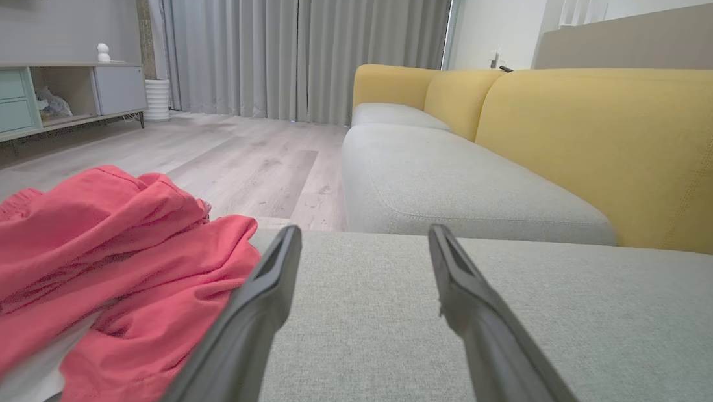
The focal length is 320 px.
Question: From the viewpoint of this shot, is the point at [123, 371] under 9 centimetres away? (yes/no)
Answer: no

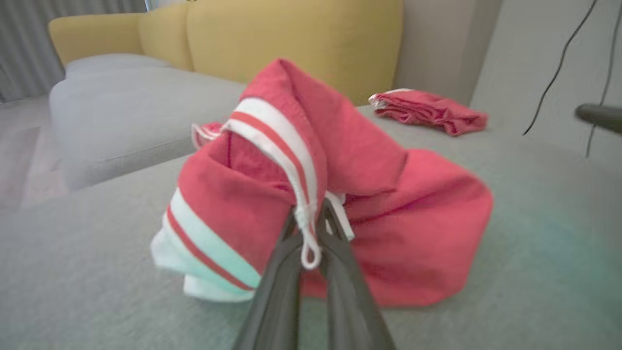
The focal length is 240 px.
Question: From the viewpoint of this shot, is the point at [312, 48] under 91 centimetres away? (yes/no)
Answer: yes

